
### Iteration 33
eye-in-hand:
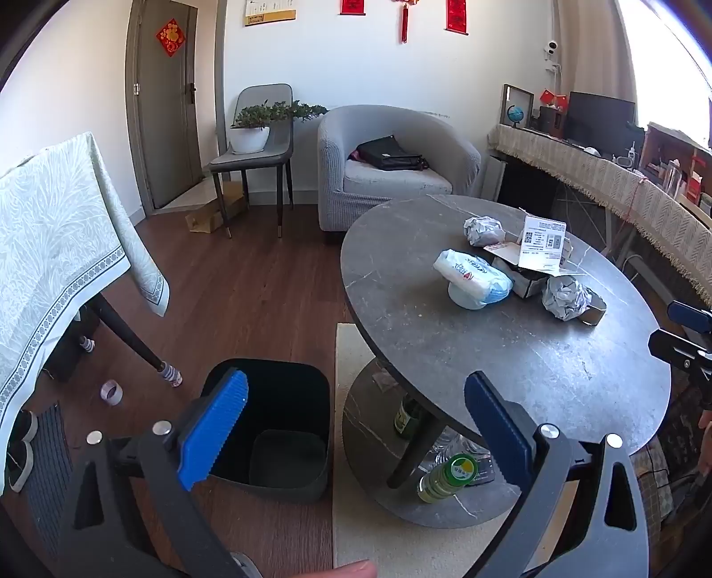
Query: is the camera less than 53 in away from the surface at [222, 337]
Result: yep

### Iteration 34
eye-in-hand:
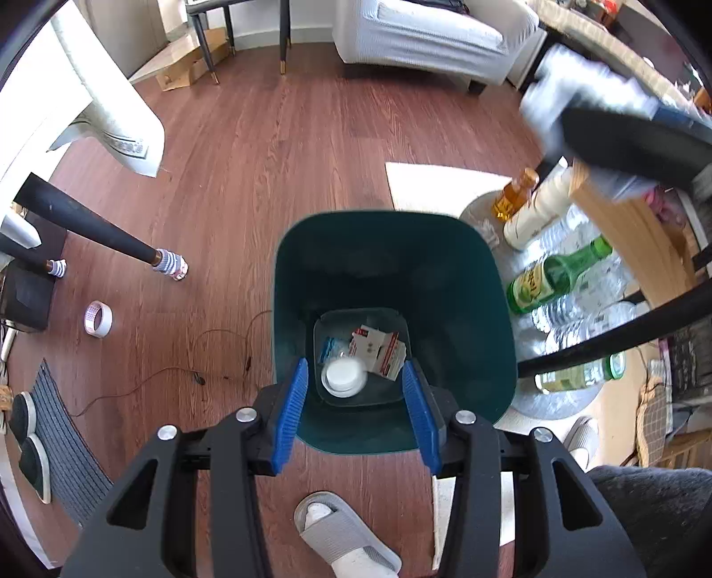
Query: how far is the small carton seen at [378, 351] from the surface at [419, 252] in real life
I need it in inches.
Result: 8.5
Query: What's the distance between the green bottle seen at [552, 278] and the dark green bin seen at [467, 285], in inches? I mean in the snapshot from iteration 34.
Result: 5.5

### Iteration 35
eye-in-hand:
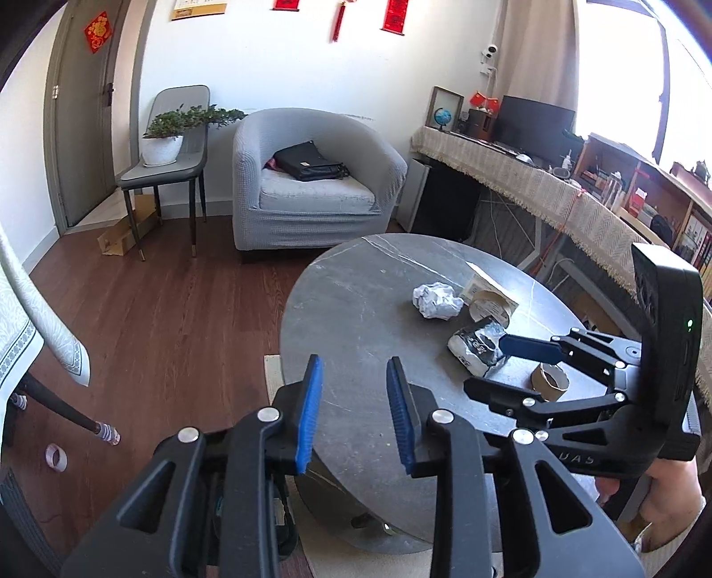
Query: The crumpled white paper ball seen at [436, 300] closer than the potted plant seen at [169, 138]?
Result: yep
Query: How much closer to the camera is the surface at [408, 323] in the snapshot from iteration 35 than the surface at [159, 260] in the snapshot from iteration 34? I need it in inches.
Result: 5.6
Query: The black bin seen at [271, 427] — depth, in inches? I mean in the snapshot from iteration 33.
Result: 23.7
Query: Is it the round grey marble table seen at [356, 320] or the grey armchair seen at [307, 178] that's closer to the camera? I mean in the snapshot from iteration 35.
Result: round grey marble table
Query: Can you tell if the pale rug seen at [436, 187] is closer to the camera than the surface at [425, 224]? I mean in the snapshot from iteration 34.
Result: nope
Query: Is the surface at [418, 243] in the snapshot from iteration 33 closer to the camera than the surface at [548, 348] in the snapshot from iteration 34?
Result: yep
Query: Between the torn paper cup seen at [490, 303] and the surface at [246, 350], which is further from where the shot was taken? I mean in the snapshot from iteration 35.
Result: surface at [246, 350]
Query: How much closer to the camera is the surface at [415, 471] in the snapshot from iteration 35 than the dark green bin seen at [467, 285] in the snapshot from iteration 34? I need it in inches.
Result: 9.5
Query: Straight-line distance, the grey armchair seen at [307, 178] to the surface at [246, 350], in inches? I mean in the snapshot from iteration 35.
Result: 29.8
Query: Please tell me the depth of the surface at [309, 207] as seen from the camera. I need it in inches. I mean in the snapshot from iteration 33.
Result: 66.9
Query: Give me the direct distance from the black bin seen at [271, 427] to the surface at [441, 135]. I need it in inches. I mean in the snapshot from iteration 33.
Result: 54.4
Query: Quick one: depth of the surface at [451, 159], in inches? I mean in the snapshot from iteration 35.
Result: 50.9
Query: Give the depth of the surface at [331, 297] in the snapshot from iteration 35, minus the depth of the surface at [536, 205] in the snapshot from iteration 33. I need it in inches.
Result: -43.4
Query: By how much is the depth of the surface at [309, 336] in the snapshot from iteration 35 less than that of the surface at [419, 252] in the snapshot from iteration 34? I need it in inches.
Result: 3.3
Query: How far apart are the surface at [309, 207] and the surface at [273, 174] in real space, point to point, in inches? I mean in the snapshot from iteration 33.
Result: 13.0
